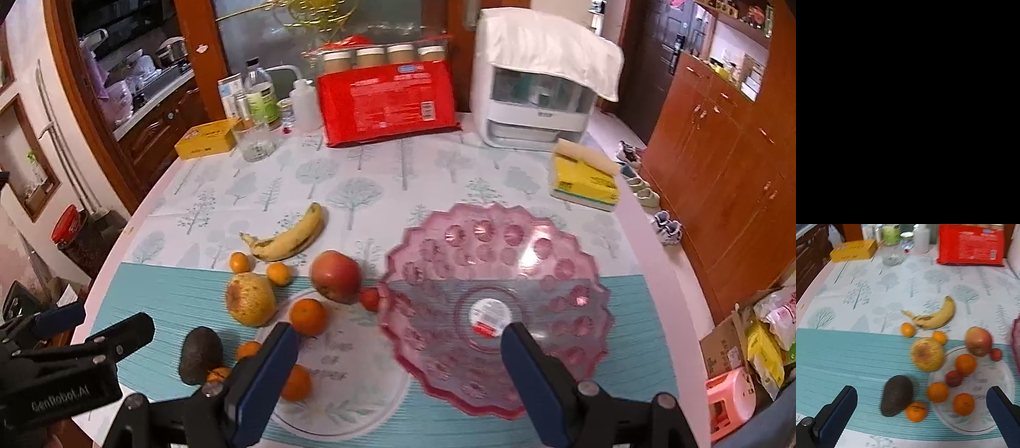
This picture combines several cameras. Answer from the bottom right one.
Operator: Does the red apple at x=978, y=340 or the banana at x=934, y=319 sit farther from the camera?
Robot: The banana
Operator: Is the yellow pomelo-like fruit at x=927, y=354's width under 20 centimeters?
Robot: Yes
